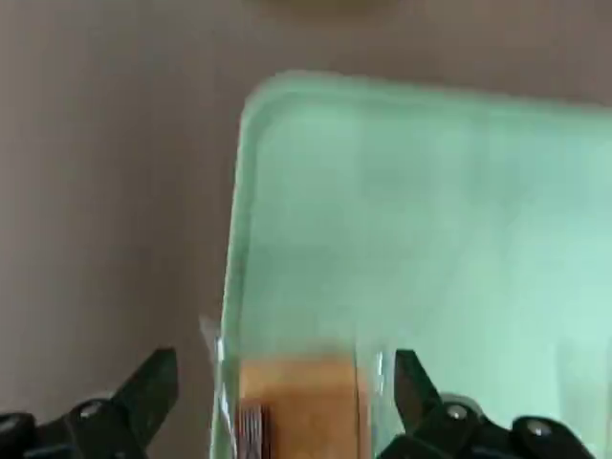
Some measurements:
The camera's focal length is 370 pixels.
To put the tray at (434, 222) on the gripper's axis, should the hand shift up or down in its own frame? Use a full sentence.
To aim directly at the tray at (434, 222), the end effector must shift, in its own frame, up.
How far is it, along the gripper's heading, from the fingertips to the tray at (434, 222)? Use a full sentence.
The tray lies ahead of the gripper tips, along the gripper axis, by 8.8 centimetres.
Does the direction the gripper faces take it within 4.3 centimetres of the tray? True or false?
false
